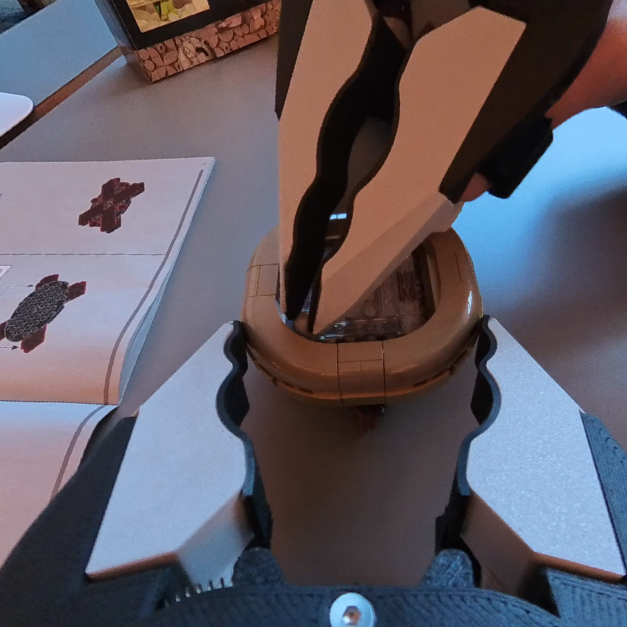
Prompt: Which is farther out, the booklet at column 59, row 273 or the pot at column 359, row 361? Reply in plain English.
Response: The more distant is the booklet.

Prompt: Which is closest to the camera between pixel column 343, row 309 and pixel column 57, row 231? Reply in plain English.
Response: I'd say pixel column 343, row 309.

Prompt: Would you say pixel column 186, row 343 or pixel column 510, row 376 is farther from the camera? Reply in plain English.
Response: Looks like pixel column 186, row 343.

Prompt: What distance separates pixel column 391, row 204 from the camera? Reply in plain English.
Response: Roughly 111 millimetres.

